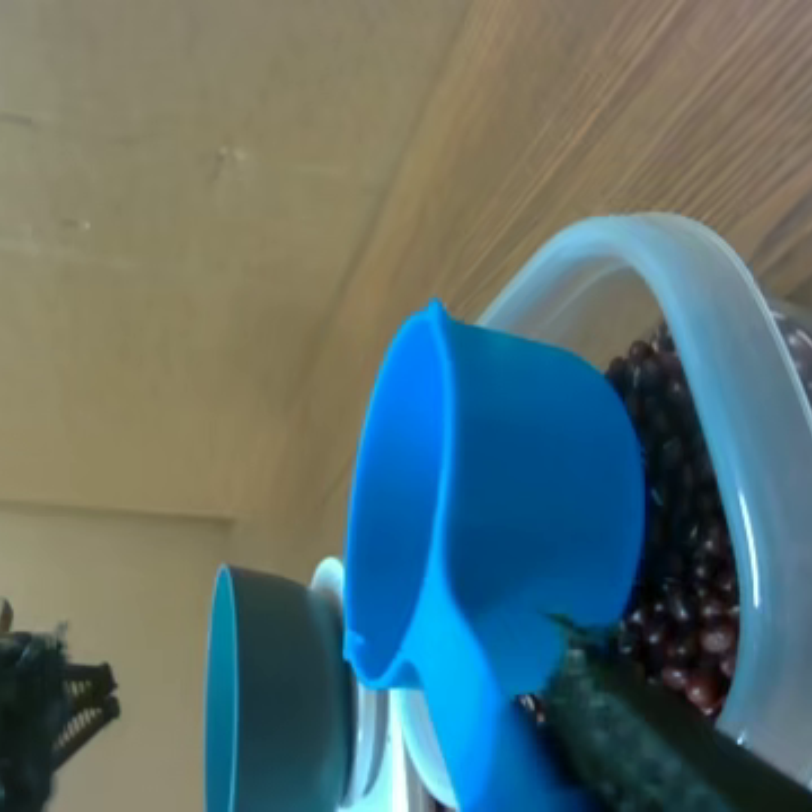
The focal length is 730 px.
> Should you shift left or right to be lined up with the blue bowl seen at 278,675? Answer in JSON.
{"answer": "left"}
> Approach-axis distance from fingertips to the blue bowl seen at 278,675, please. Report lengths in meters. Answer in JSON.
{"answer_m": 0.207}
